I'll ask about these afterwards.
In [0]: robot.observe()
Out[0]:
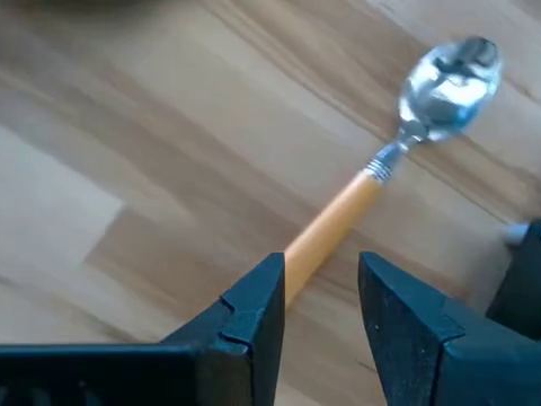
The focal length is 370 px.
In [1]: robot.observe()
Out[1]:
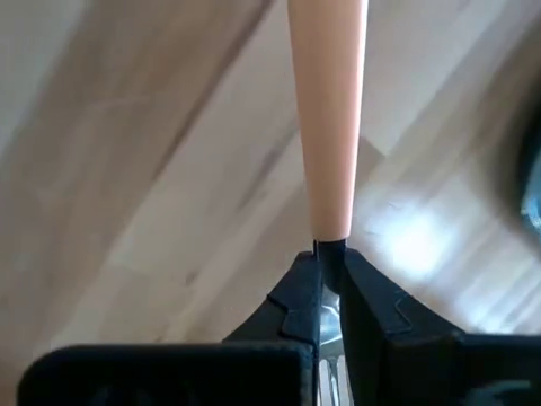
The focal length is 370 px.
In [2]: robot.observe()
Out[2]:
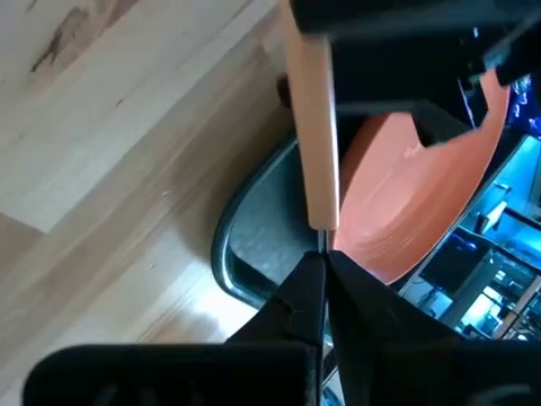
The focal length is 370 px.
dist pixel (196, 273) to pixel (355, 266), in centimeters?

18.4 cm

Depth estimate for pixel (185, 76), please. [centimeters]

18.4 cm

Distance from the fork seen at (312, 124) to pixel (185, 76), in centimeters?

12.2 cm

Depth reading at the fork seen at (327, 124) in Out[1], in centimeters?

7.6 cm

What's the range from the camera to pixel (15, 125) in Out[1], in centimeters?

11.4 cm

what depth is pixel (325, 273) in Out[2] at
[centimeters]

9.0 cm

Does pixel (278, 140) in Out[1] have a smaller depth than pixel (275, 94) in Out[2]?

Yes

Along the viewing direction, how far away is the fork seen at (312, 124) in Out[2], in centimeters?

8.3 cm

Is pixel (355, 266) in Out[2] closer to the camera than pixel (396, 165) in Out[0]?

Yes

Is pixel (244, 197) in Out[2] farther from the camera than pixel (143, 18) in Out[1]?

Yes

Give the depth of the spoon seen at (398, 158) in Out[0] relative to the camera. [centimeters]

20.0 cm

